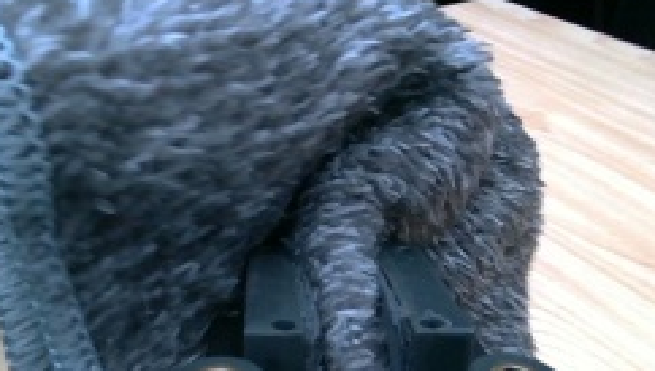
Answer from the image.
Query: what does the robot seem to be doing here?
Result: gripping a fuzzy cloth
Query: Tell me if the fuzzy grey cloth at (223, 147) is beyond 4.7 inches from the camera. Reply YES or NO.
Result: NO
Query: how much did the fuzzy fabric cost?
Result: can't tell the price from a photo.
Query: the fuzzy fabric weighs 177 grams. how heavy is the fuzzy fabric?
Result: 177 grams
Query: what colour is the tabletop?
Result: light wood, pale tan
